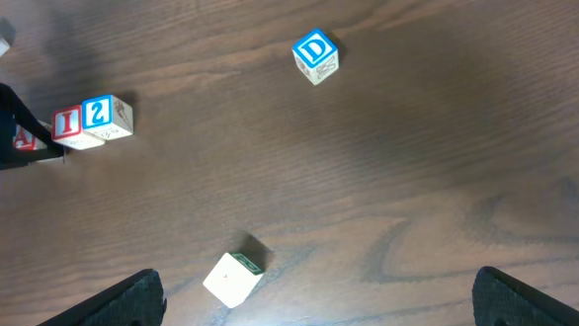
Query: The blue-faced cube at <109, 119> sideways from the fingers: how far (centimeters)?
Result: 18.4 centimeters to the left.
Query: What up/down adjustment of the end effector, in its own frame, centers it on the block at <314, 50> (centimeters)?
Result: 5.5 centimeters up.
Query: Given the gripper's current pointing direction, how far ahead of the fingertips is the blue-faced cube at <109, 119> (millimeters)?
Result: 207 millimeters.
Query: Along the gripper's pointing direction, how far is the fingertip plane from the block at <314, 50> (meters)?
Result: 0.224 meters.
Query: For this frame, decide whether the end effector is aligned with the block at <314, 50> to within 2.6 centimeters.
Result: No.
